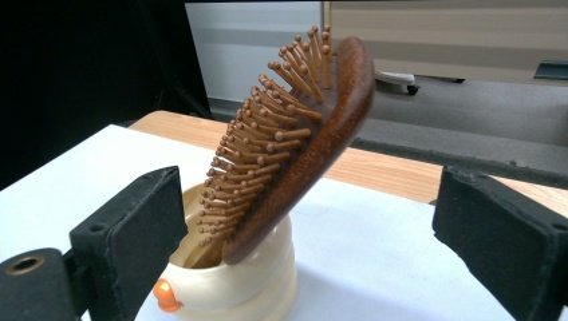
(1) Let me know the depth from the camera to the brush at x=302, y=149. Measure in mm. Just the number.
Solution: 108
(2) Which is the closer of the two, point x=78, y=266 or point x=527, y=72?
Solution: point x=78, y=266
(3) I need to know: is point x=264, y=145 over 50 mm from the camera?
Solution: yep
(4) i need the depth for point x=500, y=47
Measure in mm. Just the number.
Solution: 1050
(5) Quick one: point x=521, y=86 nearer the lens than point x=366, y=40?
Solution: nope
